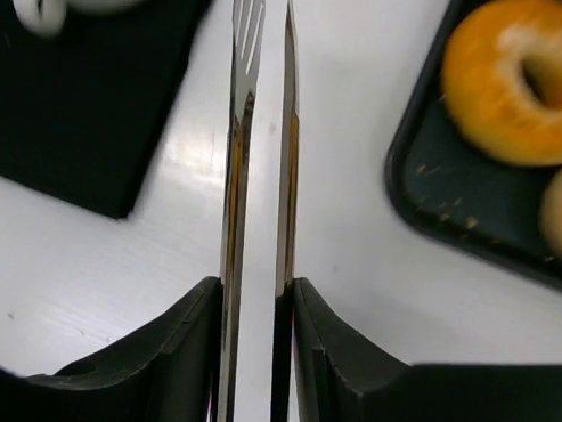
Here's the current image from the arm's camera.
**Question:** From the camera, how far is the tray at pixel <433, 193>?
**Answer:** 278 millimeters

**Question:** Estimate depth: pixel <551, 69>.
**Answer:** 249 millimeters

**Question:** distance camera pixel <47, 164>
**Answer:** 265 millimeters

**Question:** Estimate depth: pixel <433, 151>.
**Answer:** 278 millimeters

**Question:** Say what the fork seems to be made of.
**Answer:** Shiny metal

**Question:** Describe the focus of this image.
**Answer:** Soft and somewhat blurry

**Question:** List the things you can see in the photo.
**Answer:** A fork and a knife between black gripper fingers, a dark tray holding a ring-shaped golden item, and a flat black object with something pale on it, all on a white surface.

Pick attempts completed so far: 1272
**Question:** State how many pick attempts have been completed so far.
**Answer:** So far, 1272 pick attempts have been completed.

